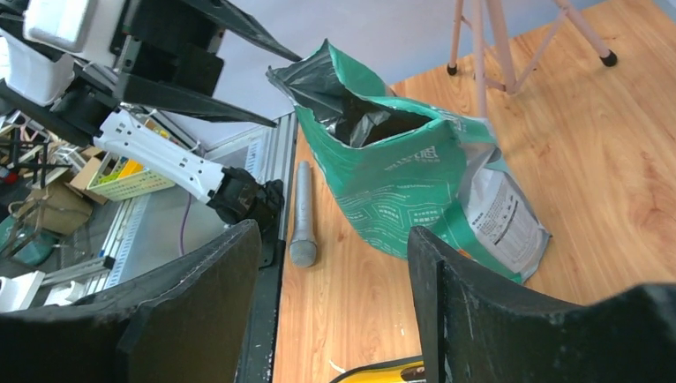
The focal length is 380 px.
Input: Compute the depth of the spot at 176,305 in camera coordinates. Answer in mm. Roughly is fine.
Output: 81mm
Input: How far off is the spot at 112,268 from whoever took this picture (mm)? Roughly is fine.
Output: 940mm
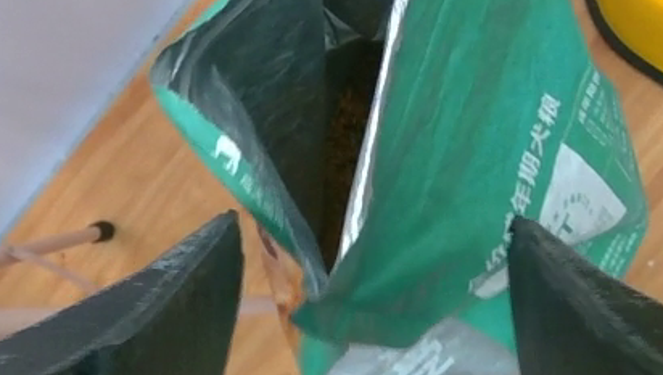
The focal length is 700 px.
Input: Compute the depth of the spot at 65,325 in camera coordinates. Answer in mm. Roughly is fine.
Output: 92mm
Input: How far off is the spot at 148,374 from whoever took this picture (mm)? Roughly is fine.
Output: 93mm
